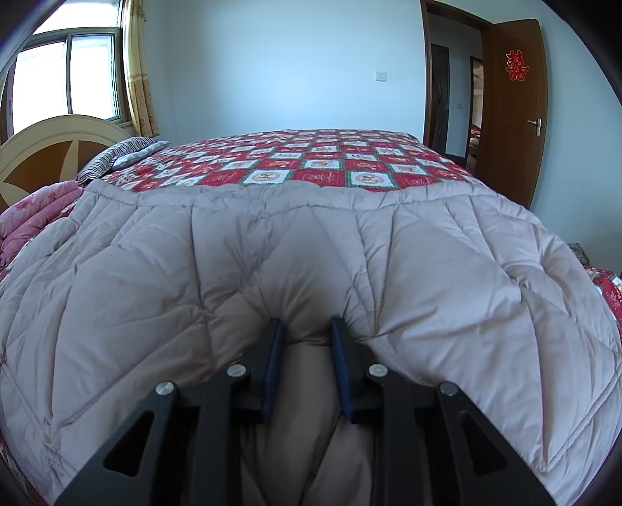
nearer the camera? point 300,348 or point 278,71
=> Point 300,348
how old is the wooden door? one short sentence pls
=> I can't tell the door's age from a photo.
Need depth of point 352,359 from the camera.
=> 83 mm
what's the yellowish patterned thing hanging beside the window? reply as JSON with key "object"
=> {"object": "curtain"}
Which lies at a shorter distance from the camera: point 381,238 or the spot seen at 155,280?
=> The spot seen at 155,280
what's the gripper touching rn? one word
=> quilt
